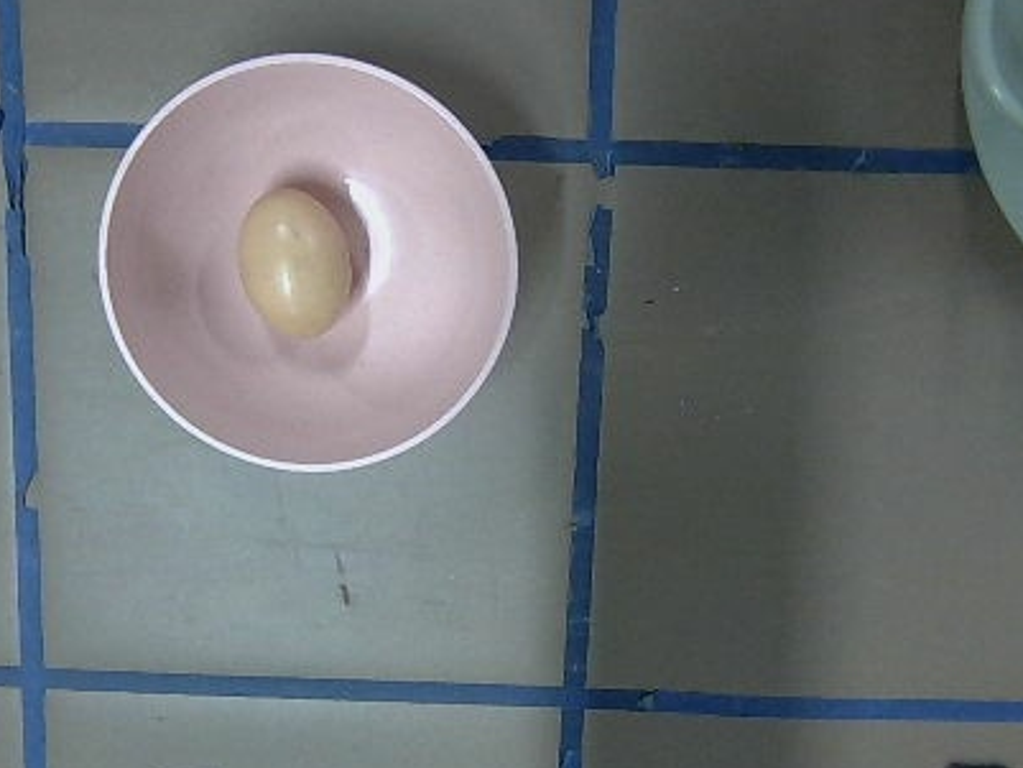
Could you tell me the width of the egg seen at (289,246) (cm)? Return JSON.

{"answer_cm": 4.2}

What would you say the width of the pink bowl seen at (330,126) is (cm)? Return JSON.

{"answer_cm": 14.8}

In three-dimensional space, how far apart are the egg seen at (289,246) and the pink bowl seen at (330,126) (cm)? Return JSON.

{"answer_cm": 5.1}

